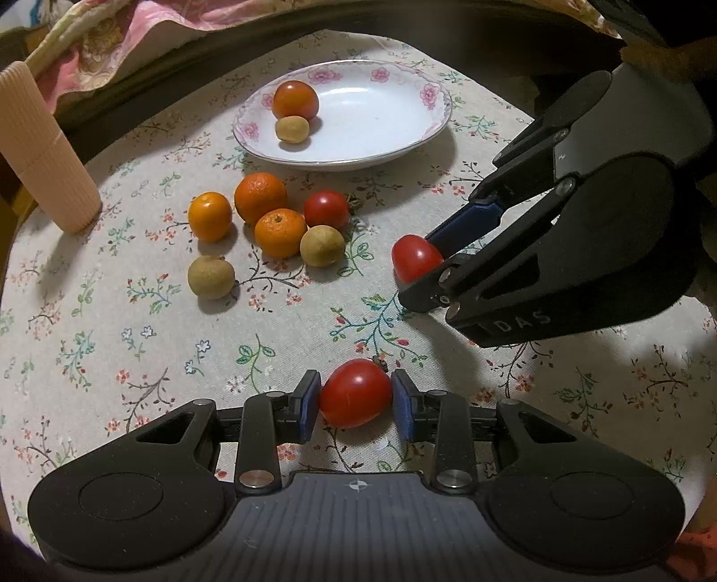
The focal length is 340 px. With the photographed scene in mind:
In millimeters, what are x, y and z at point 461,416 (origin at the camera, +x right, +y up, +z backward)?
(31, -34, -92)

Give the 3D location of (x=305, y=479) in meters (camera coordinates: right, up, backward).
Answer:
(-0.010, -0.034, -0.058)

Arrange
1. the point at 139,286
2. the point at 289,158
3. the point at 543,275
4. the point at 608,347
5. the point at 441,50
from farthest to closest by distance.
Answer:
1. the point at 441,50
2. the point at 289,158
3. the point at 139,286
4. the point at 608,347
5. the point at 543,275

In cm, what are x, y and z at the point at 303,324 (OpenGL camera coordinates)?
(-3.1, -1.3, -18.6)

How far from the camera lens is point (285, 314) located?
190 mm

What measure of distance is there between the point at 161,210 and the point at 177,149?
0.093 meters

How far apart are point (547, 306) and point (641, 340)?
16.9cm

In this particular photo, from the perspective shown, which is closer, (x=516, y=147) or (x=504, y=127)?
(x=516, y=147)

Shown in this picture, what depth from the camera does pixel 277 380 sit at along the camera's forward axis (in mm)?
171

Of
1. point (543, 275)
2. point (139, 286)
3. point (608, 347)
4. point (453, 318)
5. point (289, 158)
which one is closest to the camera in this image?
point (543, 275)

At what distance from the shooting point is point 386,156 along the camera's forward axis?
0.199m

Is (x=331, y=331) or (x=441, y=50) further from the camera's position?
(x=441, y=50)

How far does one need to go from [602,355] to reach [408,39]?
0.483 metres

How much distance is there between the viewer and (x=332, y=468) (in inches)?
5.85

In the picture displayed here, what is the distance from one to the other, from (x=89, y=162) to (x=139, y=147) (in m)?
0.072

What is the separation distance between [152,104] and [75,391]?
12.52 inches

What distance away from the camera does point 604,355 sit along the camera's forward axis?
16.3 cm

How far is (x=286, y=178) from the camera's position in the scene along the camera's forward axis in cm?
24.3

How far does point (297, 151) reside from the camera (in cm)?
24.8

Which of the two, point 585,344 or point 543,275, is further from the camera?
point 585,344

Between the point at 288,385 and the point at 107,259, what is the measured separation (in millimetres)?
196

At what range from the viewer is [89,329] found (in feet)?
0.619

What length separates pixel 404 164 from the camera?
24.2 centimetres
